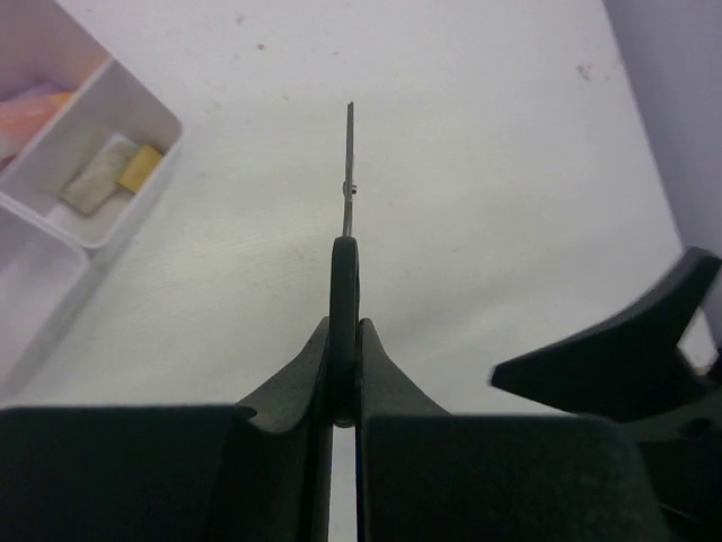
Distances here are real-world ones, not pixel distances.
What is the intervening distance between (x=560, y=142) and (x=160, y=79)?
42.0 cm

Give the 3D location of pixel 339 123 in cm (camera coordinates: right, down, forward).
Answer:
(-2.5, -13.2, 38.7)

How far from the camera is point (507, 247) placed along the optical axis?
452mm

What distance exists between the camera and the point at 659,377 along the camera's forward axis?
0.217 meters

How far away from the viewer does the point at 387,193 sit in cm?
39.9

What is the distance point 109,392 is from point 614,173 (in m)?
0.579

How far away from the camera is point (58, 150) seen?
23.3cm

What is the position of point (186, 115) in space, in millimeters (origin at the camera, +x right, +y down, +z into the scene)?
(-137, -120, 331)

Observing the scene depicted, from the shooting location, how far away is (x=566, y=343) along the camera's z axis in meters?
0.228

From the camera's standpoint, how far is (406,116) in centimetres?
41.9

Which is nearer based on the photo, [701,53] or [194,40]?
[194,40]

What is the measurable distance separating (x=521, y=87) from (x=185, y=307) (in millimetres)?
422

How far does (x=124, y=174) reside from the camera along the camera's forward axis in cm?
29.3

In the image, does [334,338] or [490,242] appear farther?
[490,242]

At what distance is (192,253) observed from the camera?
321mm

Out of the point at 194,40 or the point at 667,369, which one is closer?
the point at 667,369

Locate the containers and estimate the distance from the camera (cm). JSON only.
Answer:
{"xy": [135, 96], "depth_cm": 25.7}

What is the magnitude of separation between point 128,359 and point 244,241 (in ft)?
0.378
